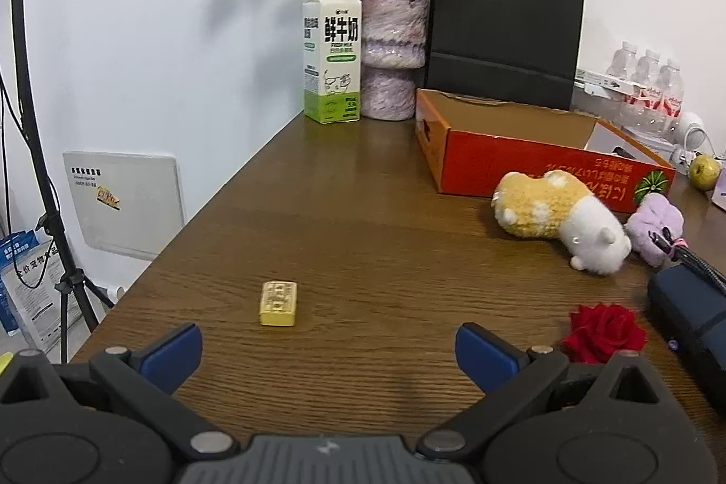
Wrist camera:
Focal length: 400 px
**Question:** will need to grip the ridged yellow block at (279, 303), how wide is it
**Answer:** Probably around 2.3 centimetres.

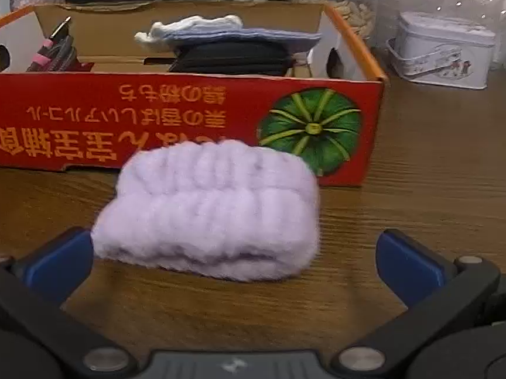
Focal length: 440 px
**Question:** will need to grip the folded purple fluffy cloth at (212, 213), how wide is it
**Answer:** Probably around 6.2 centimetres.

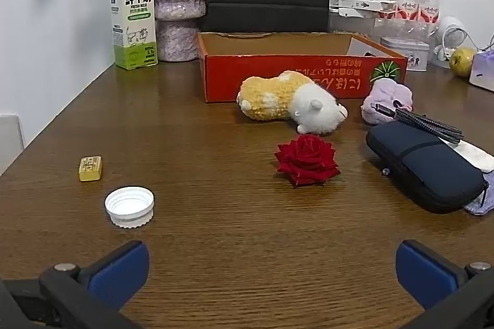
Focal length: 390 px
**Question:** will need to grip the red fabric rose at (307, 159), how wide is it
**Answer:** Probably around 5.8 centimetres.

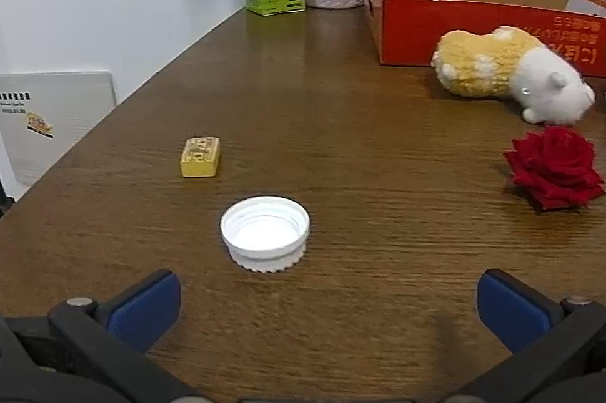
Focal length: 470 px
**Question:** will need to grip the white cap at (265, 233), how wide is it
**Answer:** Probably around 4.0 centimetres.

